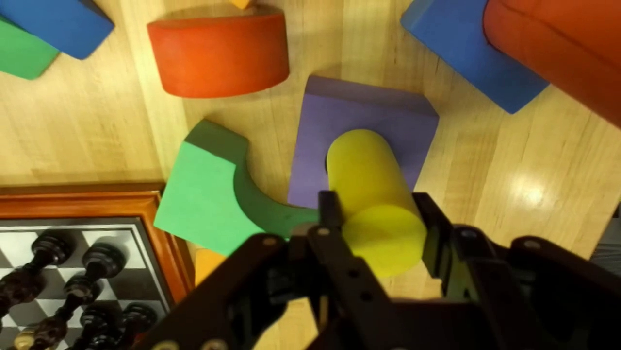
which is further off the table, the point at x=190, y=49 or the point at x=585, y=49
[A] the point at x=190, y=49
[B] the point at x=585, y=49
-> [B]
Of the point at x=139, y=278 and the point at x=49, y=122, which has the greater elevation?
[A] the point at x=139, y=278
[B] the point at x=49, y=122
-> [A]
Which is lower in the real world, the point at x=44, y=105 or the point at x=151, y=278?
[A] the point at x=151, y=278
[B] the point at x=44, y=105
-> [B]
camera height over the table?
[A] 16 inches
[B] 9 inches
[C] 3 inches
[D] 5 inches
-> [B]
